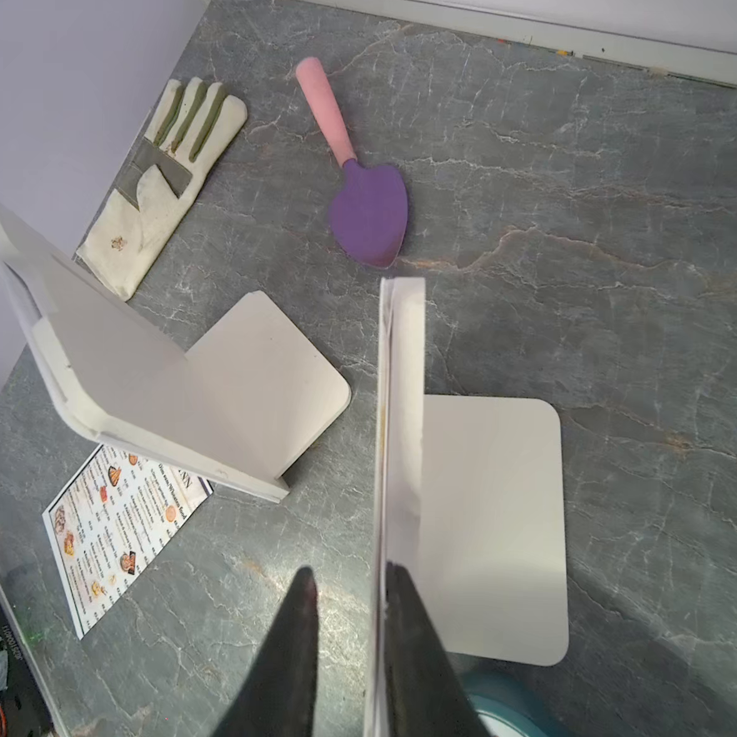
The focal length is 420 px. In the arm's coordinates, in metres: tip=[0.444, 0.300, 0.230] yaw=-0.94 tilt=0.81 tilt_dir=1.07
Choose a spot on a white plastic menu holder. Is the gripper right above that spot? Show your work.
White plastic menu holder: at (470, 479)
Going straight down, the gripper lands at: (477, 515)
Offset right in the picture ≈ -0.003 m
Offset up in the picture ≈ 0.022 m
Picture right, in the arm's axes = (cos(yaw), sin(yaw)) = (cos(-0.94), sin(-0.94)) = (0.590, -0.808)
Picture up, in the arm's axes = (-sin(yaw), cos(yaw)) = (0.808, 0.590)
Move = offset right × picture right + offset up × picture up = -0.003 × (0.590, -0.808) + 0.022 × (0.808, 0.590) = (0.016, 0.015) m
New position = tip + move = (0.444, 0.300) + (0.016, 0.015) = (0.460, 0.315) m
Length of the move = √(0.016² + 0.015²) = 0.022 m
Lined up (within 0.02 m)? 0.022 ≥ 0.02, so no
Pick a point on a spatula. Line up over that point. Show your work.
Spatula: at (370, 205)
Going straight down, the gripper lands at: (477, 515)
Offset right in the picture ≈ -0.073 m
Offset up in the picture ≈ 0.234 m
Picture right, in the arm's axes = (cos(yaw), sin(yaw)) = (cos(-0.94), sin(-0.94)) = (0.590, -0.808)
Picture up, in the arm's axes = (-sin(yaw), cos(yaw)) = (0.808, 0.590)
Move = offset right × picture right + offset up × picture up = -0.073 × (0.590, -0.808) + 0.234 × (0.808, 0.590) = (0.146, 0.197) m
New position = tip + move = (0.444, 0.300) + (0.146, 0.197) = (0.590, 0.497) m
Length of the move = √(0.146² + 0.197²) = 0.245 m
Lined up before the move (within 0.02 m)? 0.245 ≥ 0.02, so no
